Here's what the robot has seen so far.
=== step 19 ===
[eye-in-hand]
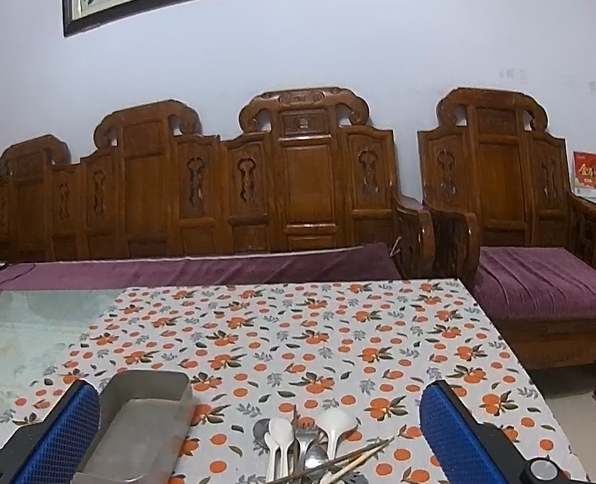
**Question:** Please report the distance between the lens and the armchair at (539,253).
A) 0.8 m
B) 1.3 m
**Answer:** B

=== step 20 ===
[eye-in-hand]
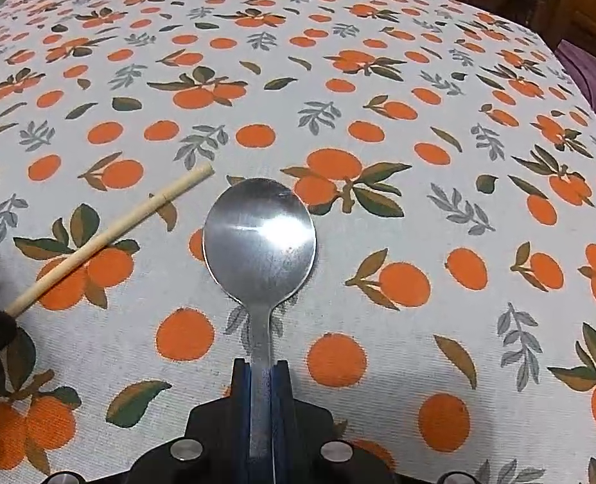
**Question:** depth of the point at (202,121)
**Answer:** 0.2 m.

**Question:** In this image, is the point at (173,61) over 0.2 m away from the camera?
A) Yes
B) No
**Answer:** A

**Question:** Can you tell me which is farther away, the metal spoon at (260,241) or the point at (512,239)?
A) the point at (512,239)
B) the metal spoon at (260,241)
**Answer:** A

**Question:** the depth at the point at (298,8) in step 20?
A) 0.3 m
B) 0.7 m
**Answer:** A

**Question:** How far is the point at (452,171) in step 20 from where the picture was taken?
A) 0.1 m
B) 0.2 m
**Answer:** B

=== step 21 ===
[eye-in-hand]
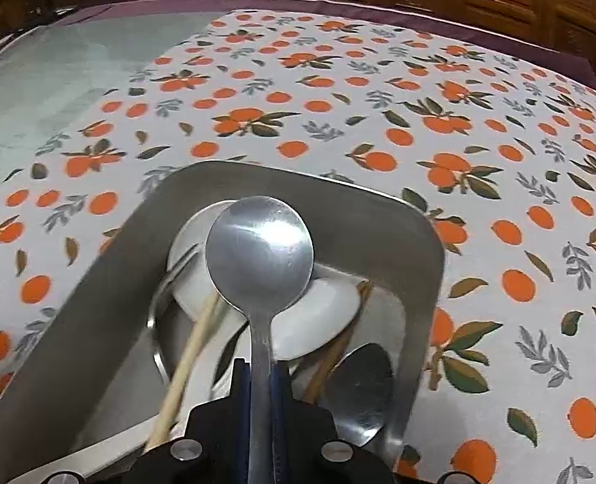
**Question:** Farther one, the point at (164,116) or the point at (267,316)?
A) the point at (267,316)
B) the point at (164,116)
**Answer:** B

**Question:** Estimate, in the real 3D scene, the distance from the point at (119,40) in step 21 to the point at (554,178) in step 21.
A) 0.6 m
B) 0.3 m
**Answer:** A

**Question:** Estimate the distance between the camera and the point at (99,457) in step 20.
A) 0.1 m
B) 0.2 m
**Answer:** A

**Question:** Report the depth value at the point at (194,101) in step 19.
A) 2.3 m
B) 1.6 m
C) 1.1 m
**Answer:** B

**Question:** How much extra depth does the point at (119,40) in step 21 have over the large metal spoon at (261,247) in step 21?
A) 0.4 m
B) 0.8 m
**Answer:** A

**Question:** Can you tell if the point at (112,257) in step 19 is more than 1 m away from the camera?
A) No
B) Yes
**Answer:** B

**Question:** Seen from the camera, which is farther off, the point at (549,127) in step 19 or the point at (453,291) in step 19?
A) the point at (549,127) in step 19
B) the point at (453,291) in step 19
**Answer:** A

